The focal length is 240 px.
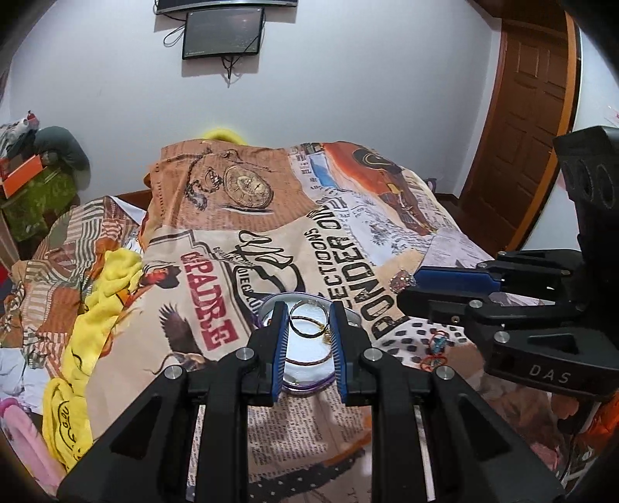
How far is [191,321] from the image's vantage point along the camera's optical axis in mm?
225

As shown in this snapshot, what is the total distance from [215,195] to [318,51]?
1.151 meters

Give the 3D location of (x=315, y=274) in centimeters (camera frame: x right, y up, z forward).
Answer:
(0.7, -3.2, 30.3)

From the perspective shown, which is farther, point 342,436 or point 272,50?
point 272,50

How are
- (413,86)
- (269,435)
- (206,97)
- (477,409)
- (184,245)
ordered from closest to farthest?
1. (477,409)
2. (269,435)
3. (184,245)
4. (206,97)
5. (413,86)

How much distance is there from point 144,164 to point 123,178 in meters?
0.181

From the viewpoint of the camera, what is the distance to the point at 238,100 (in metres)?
1.069

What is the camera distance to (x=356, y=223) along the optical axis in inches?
15.99

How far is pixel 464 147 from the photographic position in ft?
5.534

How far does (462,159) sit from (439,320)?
7.635 ft

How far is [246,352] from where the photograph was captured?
0.080 m

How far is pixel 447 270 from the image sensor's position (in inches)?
5.18

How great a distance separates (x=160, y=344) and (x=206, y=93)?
1.289m

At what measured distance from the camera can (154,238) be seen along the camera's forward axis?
14.82 inches

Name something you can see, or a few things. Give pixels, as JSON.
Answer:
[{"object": "yellow cloth", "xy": [89, 317]}, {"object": "wooden door", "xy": [529, 116]}, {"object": "screen", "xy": [222, 33]}, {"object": "thin silver bangle", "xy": [308, 319]}, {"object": "ring", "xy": [402, 281]}, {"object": "small red-and-blue thread trinket", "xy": [435, 350]}]

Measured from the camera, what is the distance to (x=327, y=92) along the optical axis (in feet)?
3.858

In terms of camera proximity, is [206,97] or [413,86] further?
[413,86]

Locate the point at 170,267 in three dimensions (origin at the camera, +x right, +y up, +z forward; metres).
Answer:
(-0.183, -0.023, 0.272)
